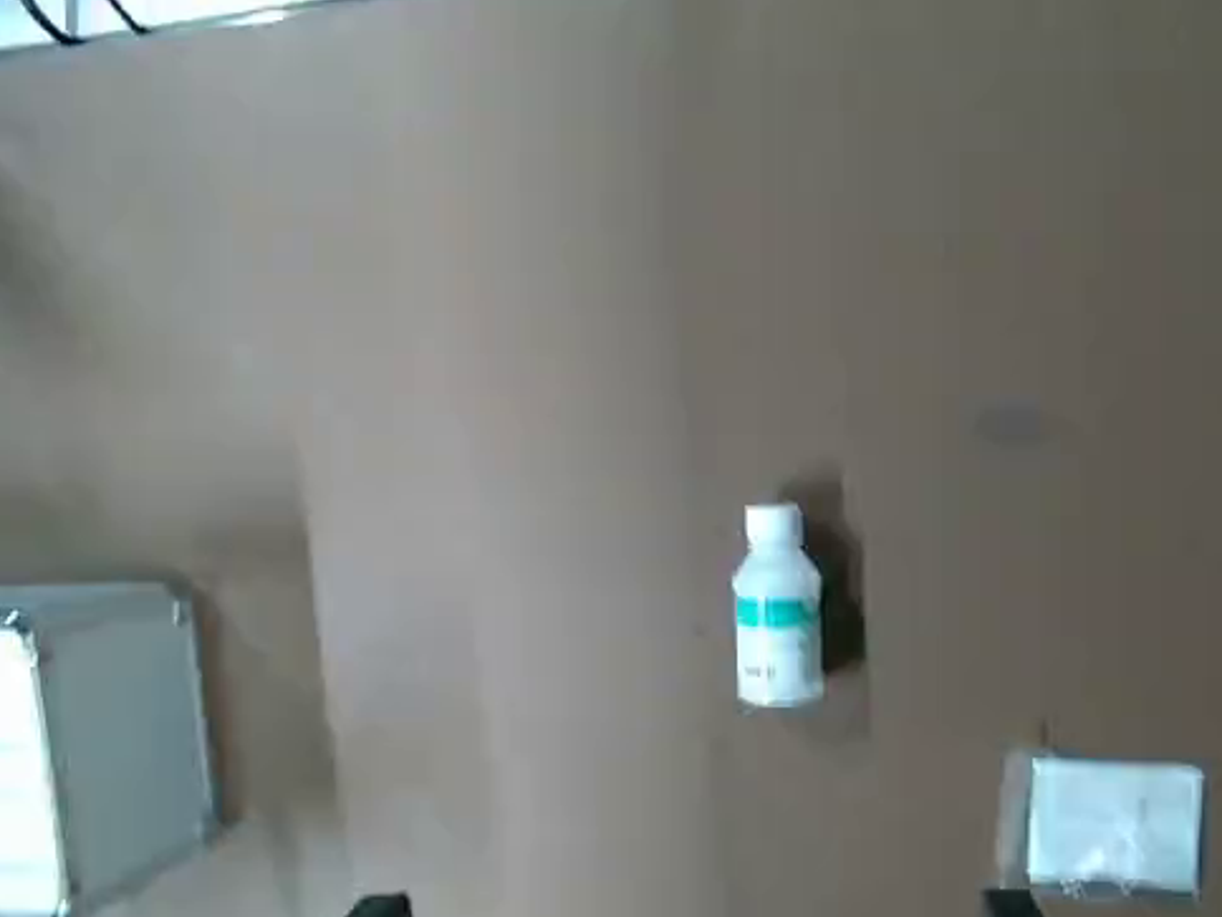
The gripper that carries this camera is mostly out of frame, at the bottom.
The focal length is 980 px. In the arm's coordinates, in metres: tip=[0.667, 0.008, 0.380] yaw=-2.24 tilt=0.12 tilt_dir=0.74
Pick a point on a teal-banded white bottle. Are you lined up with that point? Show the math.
Teal-banded white bottle: pixel (776, 620)
Going straight down, the gripper lands at: (830, 593)
Gap right in the image: about -0.025 m
Gap up in the image: about -0.007 m
Image right, in the arm's axes = (cos(yaw), sin(yaw)) = (cos(-2.24), sin(-2.24)) = (-0.620, -0.784)
Image up, in the arm's axes = (-sin(yaw), cos(yaw)) = (0.784, -0.620)
Move = gap right * image right + gap up * image up = -0.025 * (-0.620, -0.784) + (-0.007) * (0.784, -0.620) = (0.010, 0.024) m
Target = tip + move = (0.667, 0.008) + (0.010, 0.024) = (0.677, 0.032) m
Distance to move = sqrt(0.010^2 + 0.024^2) = 0.026 m
Lined up (within 0.02 m)? 0.026 >= 0.02, so no
